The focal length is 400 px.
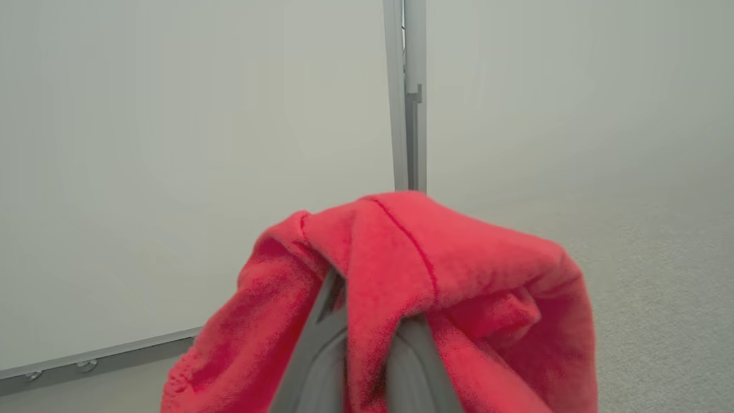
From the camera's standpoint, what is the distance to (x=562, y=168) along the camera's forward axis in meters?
0.893

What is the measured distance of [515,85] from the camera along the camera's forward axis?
0.788 metres

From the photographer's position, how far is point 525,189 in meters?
0.881

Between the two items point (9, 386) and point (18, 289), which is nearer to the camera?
point (18, 289)

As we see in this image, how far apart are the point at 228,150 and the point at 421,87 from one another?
1.217ft

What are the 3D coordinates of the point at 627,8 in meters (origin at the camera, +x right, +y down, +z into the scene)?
(0.503, -0.382, 0.766)

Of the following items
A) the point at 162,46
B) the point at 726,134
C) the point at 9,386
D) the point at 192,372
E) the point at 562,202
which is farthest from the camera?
the point at 726,134

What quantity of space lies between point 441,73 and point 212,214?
0.501 metres

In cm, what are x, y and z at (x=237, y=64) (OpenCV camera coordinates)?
(-21.1, -23.0, 64.4)

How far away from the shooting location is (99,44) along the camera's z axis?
0.581 meters

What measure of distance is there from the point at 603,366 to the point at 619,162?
2.622ft

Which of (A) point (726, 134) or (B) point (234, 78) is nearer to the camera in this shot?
(B) point (234, 78)

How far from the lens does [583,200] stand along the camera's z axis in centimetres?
53.5

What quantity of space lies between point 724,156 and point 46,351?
161.4 cm

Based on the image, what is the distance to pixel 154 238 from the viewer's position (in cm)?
71.4

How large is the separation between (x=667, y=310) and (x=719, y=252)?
13.0 cm

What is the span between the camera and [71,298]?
28.04 inches

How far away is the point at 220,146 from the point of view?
27.01 inches

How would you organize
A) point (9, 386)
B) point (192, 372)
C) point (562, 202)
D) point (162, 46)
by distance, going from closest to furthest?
point (192, 372)
point (562, 202)
point (162, 46)
point (9, 386)

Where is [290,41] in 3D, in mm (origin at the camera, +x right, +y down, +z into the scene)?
(-126, -270, 654)

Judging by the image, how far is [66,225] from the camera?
2.173 feet

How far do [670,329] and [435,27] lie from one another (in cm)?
59.2
